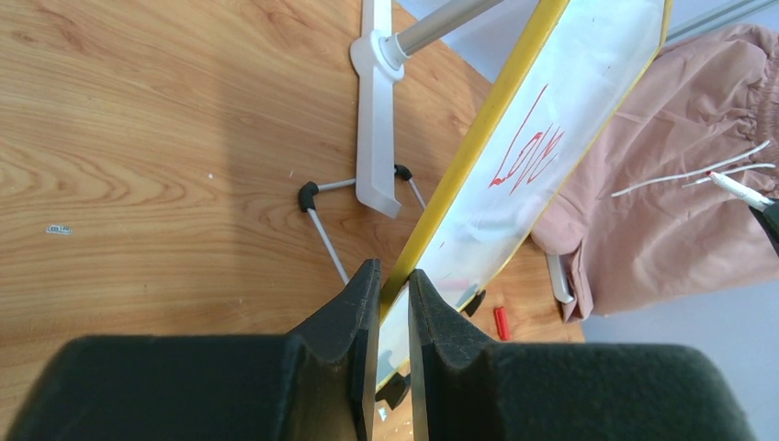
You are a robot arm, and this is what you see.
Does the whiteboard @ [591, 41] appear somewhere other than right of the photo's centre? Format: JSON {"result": "no"}
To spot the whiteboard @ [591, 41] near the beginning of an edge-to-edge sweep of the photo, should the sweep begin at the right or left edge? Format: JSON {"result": "right"}
